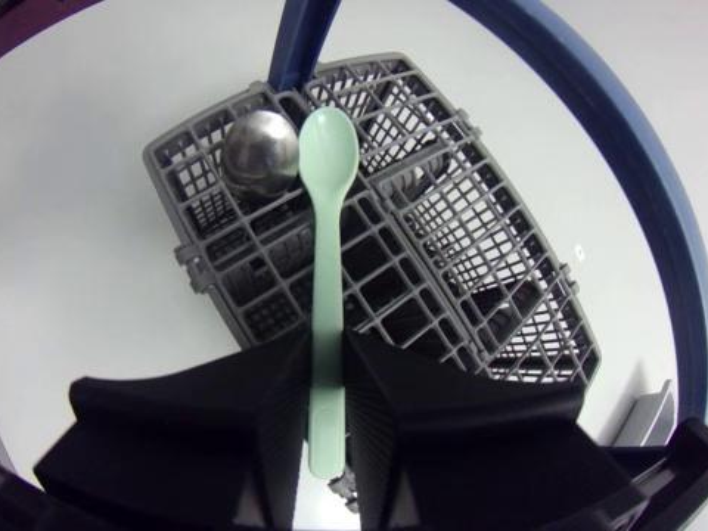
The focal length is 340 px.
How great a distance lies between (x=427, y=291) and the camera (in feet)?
0.429

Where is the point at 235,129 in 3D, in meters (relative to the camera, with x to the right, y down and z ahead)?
(-0.038, -0.044, 0.097)

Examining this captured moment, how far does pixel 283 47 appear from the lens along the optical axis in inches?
4.17

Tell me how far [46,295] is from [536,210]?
46.6 cm

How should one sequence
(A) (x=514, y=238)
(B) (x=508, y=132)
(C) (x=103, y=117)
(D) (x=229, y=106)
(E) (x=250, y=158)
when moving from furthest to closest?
(B) (x=508, y=132)
(C) (x=103, y=117)
(A) (x=514, y=238)
(D) (x=229, y=106)
(E) (x=250, y=158)

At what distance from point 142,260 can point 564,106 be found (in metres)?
0.577

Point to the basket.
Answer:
[463,236]

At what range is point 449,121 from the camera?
0.154m

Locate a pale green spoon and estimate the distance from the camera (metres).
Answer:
(325, 162), 0.119 metres

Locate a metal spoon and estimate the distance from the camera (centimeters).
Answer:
[260, 148], 10.1 centimeters

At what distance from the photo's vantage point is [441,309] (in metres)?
0.129

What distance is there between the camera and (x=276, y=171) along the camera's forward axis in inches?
4.23

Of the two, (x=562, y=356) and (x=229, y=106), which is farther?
(x=562, y=356)

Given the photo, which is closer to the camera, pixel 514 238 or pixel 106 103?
pixel 514 238

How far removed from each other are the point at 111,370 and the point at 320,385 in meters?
0.187

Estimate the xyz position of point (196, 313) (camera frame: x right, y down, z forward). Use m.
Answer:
(-0.108, 0.034, 0.212)

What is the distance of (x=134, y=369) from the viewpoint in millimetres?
190

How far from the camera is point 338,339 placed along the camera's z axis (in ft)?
0.332

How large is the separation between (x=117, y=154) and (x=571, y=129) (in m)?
0.566

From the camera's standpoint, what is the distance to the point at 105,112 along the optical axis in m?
0.220
